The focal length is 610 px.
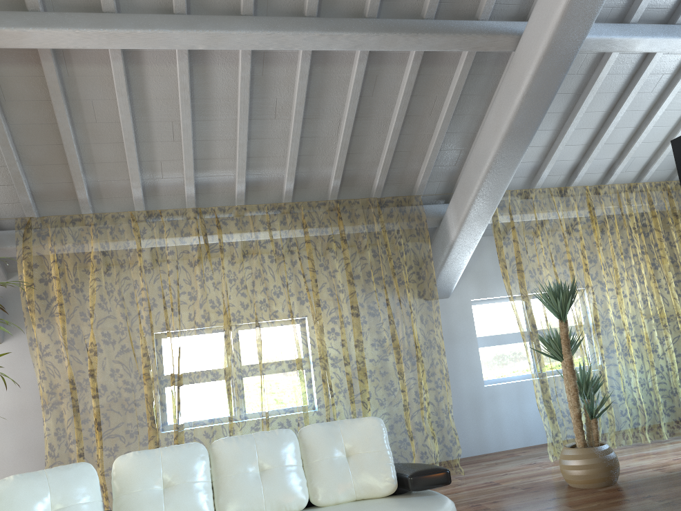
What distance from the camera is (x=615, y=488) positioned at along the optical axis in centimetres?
435

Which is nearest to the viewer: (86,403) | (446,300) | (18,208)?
(18,208)

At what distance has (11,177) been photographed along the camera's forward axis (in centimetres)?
469

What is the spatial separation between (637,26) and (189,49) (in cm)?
339

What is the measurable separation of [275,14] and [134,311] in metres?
8.13

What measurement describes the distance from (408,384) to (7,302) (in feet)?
22.1

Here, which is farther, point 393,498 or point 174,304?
point 174,304

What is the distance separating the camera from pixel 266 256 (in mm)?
11317

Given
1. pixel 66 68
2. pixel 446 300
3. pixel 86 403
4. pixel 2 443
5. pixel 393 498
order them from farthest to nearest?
pixel 86 403 → pixel 446 300 → pixel 2 443 → pixel 66 68 → pixel 393 498

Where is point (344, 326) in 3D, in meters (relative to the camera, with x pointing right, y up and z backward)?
(0.08, -1.25, -10.69)

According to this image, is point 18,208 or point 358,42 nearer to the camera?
point 358,42

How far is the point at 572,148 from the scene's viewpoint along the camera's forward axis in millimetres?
5937

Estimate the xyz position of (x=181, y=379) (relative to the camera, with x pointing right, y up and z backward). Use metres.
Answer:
(-3.83, -2.99, -14.75)

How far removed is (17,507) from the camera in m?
2.79

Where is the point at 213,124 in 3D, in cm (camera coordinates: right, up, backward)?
(-99, 102, -477)

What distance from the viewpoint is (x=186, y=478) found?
10.1 feet

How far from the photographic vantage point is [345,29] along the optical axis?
4089mm

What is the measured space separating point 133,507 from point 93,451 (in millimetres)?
8414

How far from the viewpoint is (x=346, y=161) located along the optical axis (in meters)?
5.41

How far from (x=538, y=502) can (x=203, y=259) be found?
326 inches

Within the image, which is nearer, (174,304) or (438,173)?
(438,173)

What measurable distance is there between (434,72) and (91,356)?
43.4 feet

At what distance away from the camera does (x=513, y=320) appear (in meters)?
6.89
